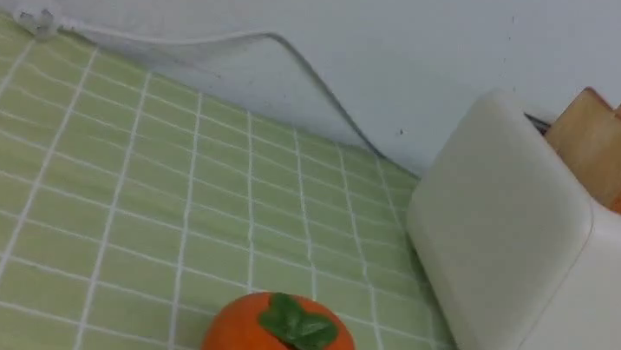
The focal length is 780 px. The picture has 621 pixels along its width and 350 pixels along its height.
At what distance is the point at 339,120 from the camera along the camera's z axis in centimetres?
84.0

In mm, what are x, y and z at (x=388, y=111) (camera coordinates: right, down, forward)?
(84, -68, 838)

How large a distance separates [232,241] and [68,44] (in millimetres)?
291

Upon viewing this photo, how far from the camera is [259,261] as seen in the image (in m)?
0.606

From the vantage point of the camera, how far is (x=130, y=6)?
0.781 meters

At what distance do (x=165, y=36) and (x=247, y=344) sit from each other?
46.3 centimetres

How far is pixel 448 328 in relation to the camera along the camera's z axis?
580 mm

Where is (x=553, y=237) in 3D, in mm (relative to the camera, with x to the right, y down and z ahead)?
(155, 40, 486)

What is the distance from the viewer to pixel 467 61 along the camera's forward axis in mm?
816

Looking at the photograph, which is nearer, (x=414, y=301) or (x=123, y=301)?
(x=123, y=301)

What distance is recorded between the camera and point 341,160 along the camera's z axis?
0.851 metres

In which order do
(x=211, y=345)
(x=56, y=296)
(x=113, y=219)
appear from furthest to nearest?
1. (x=113, y=219)
2. (x=56, y=296)
3. (x=211, y=345)

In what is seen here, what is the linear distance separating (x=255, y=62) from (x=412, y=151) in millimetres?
194

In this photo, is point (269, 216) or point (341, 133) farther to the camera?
point (341, 133)

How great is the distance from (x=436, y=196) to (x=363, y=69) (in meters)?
0.229

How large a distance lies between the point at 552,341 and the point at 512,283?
0.047 metres

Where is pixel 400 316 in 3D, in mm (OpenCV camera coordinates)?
(72, 115, 628)

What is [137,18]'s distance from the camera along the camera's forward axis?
787 mm

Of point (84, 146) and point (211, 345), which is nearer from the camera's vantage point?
point (211, 345)

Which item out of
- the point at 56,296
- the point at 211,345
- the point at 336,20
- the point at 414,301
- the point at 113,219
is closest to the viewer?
the point at 211,345

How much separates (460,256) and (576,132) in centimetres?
12.6

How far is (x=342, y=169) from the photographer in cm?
83.5

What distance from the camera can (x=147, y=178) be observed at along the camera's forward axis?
2.094ft
